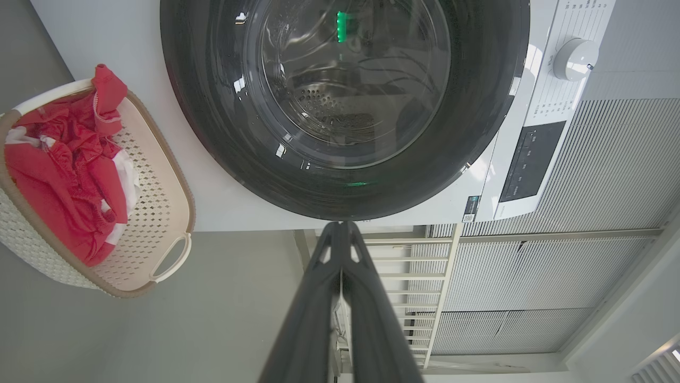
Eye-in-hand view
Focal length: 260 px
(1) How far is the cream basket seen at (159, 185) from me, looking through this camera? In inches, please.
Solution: ~19.3 inches.
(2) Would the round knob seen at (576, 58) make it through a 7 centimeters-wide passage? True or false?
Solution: True.
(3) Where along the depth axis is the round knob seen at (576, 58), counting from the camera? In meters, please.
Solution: ~0.344 meters.
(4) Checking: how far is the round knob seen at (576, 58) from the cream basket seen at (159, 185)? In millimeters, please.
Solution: ~717 millimeters.
